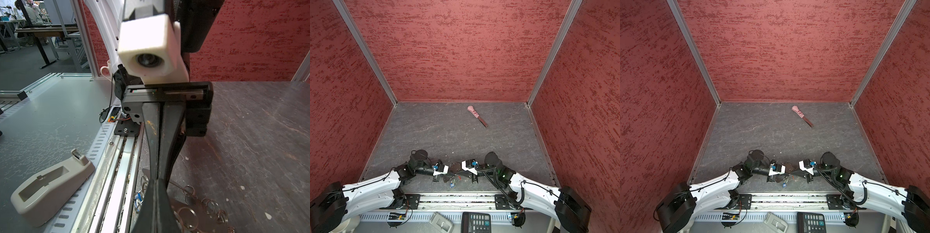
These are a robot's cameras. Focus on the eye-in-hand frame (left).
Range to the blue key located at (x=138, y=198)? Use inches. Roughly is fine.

Roughly 10 inches.

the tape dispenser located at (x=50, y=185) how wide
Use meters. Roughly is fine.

That'd be about 0.07 meters.

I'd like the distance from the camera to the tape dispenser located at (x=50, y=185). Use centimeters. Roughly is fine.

Somewhere near 22 centimeters.

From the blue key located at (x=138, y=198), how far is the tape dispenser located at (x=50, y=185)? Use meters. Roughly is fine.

That's roughly 0.15 meters.

